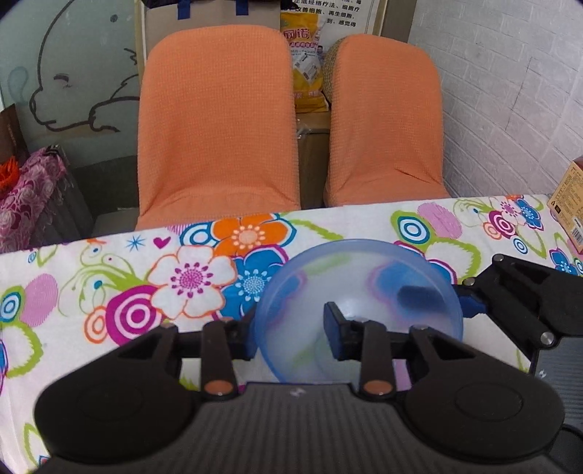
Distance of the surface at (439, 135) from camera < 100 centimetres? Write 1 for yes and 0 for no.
1
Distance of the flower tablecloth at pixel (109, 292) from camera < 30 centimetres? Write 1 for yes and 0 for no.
1
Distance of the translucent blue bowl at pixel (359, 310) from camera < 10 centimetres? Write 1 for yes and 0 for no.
0
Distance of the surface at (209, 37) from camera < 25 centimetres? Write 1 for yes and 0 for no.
0
